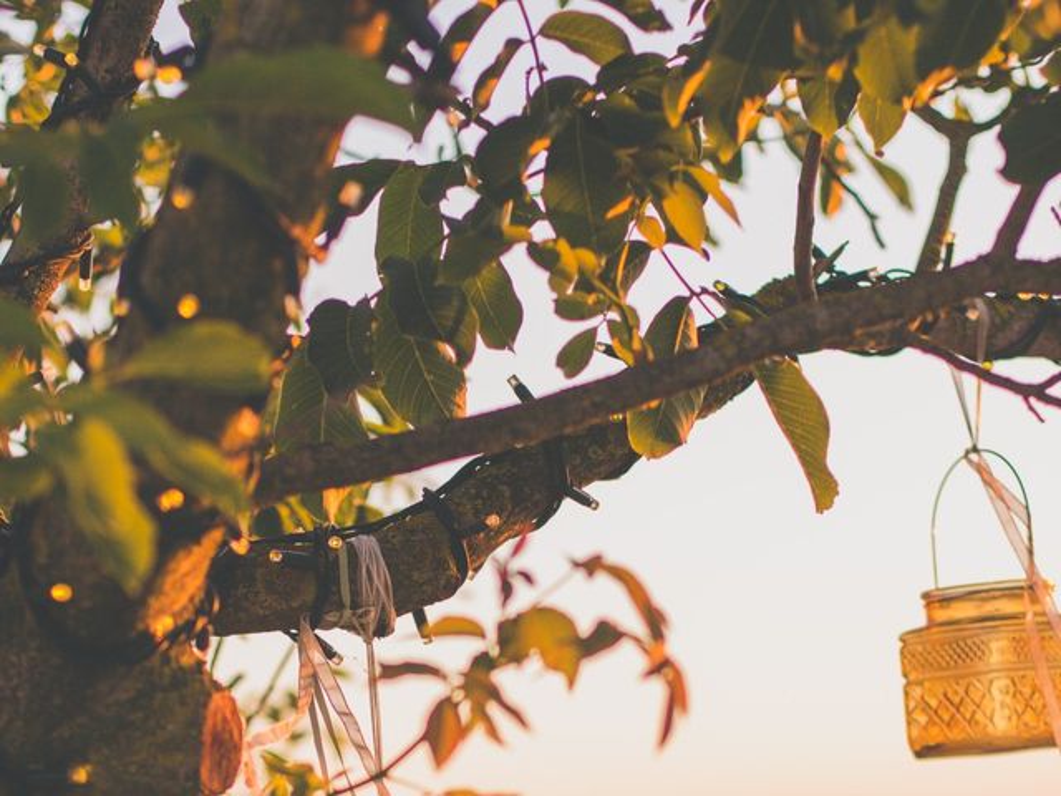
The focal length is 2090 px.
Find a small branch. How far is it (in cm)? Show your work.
Location: (806, 219)
Endpoints: (803, 299), (811, 131)
Apparent span = √((811 − 803)² + (299 − 131)²) = 168 px
True span ≈ 12.7 cm
Depth = focal length × true span ÷ apparent span = 2090 × 12.7 ÷ 168 = 158.0 cm
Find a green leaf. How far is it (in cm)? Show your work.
Location: (302, 87)
Endpoints: (193, 80), (408, 93)
Apparent span = √((408 − 193)² + (93 − 80)²) = 215 px
True span ≈ 10.2 cm
Depth = focal length × true span ÷ apparent span = 2090 × 10.2 ÷ 215 = 99.2 cm
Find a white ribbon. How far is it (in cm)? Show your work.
Location: (324, 682)
Endpoints: (257, 791), (373, 539)
Apparent span = √((373 − 257)² + (791 − 539)²) = 277 px
True span ≈ 22.1 cm
Depth = focal length × true span ÷ apparent span = 2090 × 22.1 ÷ 277 = 166.7 cm
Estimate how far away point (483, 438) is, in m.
1.35
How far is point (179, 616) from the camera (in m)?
1.36
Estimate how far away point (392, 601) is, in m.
1.68
